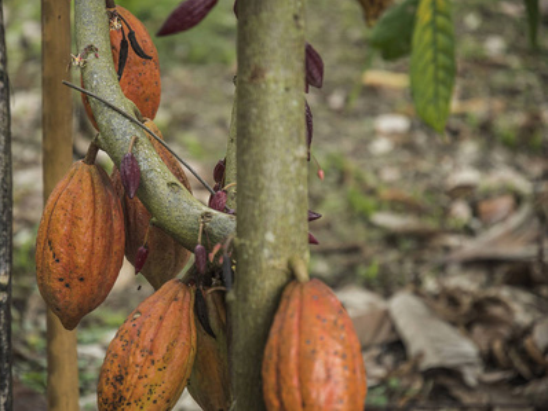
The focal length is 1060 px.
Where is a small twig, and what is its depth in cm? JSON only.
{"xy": [143, 128], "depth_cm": 104.8}
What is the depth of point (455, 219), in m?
2.86
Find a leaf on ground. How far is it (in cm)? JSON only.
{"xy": [433, 338], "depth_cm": 210.3}
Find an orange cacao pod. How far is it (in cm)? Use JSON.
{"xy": [79, 243], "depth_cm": 107.0}
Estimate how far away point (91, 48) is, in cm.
109.5
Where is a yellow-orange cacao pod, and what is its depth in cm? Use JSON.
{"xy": [157, 238], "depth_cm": 113.9}
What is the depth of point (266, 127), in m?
0.91
